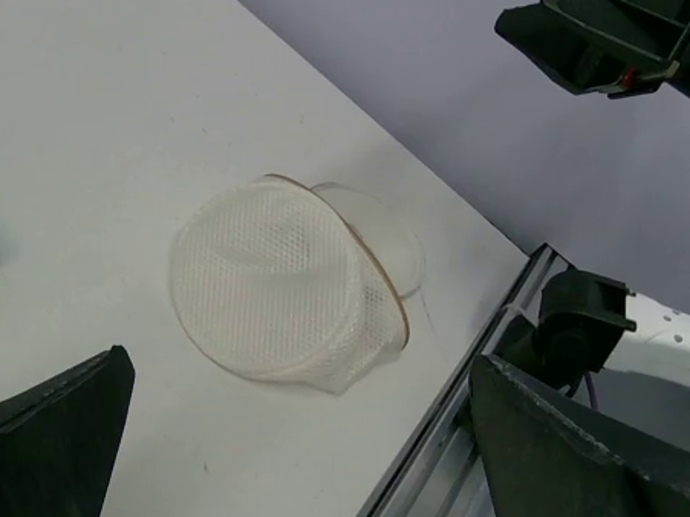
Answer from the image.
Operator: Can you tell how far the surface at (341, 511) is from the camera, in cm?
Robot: 45
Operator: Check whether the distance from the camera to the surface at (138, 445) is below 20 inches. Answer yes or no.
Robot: Yes.
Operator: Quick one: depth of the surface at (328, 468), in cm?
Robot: 47
